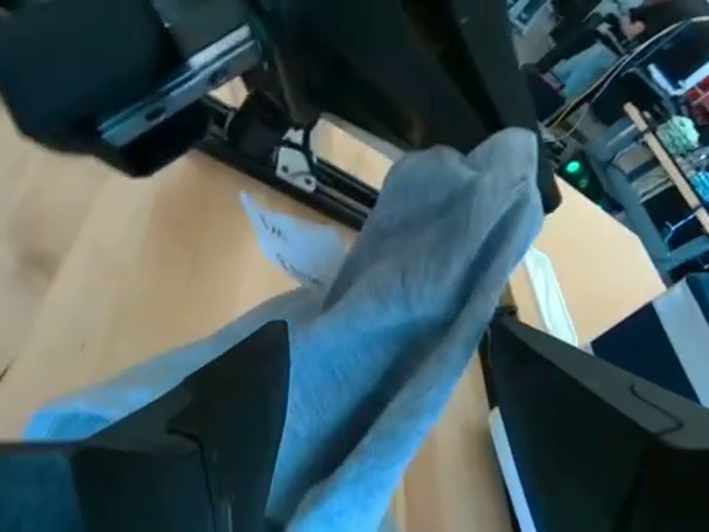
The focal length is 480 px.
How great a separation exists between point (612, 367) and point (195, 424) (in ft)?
0.213

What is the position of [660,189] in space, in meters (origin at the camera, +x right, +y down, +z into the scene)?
(2.002, -0.497, 3.182)

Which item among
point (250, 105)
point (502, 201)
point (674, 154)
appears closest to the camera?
point (502, 201)

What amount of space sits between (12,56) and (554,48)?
484.8cm

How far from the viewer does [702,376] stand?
349 millimetres

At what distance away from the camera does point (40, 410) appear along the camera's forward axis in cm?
29.2

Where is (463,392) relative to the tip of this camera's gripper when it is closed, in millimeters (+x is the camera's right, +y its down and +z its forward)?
(120, 130, 458)

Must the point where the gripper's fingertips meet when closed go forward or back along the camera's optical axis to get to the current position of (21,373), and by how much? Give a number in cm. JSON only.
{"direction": "forward", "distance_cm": 18.7}

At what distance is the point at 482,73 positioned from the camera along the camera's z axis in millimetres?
126

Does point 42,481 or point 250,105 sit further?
point 250,105

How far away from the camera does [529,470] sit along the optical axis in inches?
3.63

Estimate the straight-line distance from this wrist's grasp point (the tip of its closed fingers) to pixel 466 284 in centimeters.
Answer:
2.7

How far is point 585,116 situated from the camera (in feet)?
12.574

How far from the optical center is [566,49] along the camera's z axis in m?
4.130

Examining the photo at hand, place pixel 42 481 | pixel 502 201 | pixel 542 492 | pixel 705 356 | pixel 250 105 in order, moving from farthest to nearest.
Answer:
pixel 250 105
pixel 705 356
pixel 502 201
pixel 542 492
pixel 42 481

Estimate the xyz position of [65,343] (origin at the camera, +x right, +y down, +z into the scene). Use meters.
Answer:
(-0.200, 0.054, 0.323)

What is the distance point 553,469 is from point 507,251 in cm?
5.2

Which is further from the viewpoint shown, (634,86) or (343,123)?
(634,86)

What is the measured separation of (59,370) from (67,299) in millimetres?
54

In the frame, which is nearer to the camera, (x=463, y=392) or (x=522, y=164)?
(x=522, y=164)

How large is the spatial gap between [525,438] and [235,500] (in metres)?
0.053

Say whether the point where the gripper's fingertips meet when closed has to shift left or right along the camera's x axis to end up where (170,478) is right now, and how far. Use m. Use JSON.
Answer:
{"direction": "left", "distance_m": 0.026}

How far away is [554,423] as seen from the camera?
8.0cm

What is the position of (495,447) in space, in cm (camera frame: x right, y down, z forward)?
(16.0, 20.5, 54.9)

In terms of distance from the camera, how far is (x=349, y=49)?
0.408 feet

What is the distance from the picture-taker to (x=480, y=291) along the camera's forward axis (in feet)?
0.394

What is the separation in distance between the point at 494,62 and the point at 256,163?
0.426 metres
